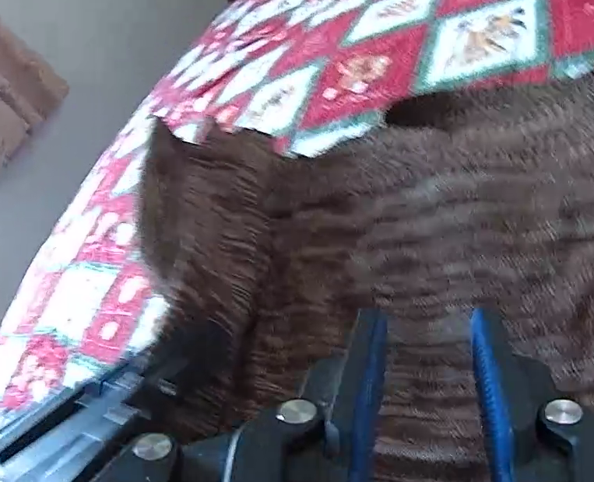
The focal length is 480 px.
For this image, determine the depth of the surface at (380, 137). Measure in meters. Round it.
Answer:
0.24
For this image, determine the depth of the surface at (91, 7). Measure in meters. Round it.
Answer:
1.55
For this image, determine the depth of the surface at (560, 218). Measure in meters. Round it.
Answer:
0.15
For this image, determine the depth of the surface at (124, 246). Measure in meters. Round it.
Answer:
0.46
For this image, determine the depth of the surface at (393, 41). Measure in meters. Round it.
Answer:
0.35
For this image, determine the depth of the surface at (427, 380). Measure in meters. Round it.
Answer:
0.15
